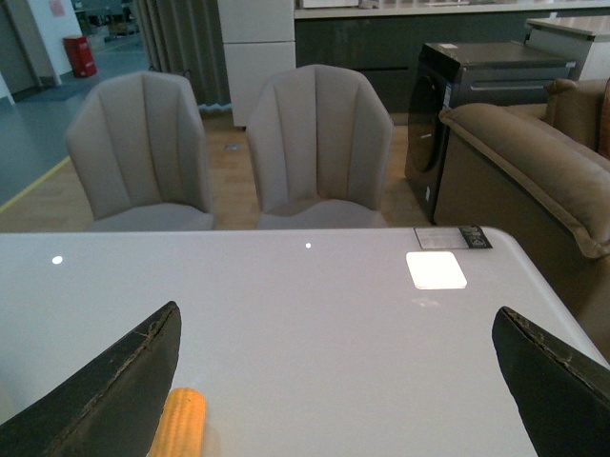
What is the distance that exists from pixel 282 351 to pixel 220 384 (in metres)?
0.094

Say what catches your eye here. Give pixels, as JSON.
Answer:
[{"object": "black cabinet", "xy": [477, 95]}, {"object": "brown sofa", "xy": [519, 171]}]

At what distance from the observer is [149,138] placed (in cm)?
122.0

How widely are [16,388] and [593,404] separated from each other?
0.604 meters

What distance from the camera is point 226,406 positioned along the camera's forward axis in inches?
17.67

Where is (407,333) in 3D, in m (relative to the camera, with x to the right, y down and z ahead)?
(0.150, 0.148, 0.556)

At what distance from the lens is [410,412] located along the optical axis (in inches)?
17.66

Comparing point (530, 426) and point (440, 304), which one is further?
point (440, 304)

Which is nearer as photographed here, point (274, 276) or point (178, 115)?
point (274, 276)

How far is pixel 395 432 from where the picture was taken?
428mm

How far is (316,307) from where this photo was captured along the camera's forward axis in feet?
1.984

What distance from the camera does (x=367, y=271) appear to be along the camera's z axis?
26.60 inches

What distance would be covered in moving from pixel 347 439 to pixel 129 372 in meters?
0.410

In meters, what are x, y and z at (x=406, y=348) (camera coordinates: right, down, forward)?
(0.142, 0.163, 0.531)

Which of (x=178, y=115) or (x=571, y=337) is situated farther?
(x=178, y=115)

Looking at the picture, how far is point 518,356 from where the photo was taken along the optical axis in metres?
0.089

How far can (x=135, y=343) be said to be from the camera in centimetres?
8.0

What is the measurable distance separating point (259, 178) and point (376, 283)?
2.149ft
